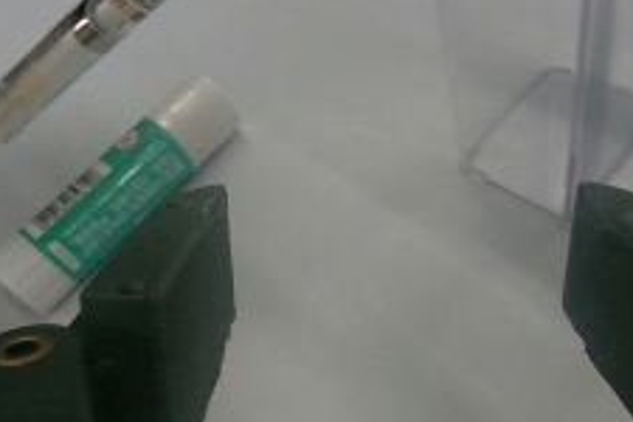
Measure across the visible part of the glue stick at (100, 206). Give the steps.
True size ≈ 9.5 cm
Endpoints: (12, 293), (219, 91)
Size in the image = √((219 - 12)² + (293 - 91)²) = 289 px
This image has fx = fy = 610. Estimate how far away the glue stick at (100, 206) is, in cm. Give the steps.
Depth = focal length × true size / size in the image = 610 × 9.5 / 289 = 20.1 cm
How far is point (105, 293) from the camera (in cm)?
6.9
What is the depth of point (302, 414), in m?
0.166
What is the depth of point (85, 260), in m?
0.201
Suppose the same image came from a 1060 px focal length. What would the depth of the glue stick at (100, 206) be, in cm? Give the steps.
Depth = focal length × true size / size in the image = 1060 × 9.5 / 289 = 34.8 cm
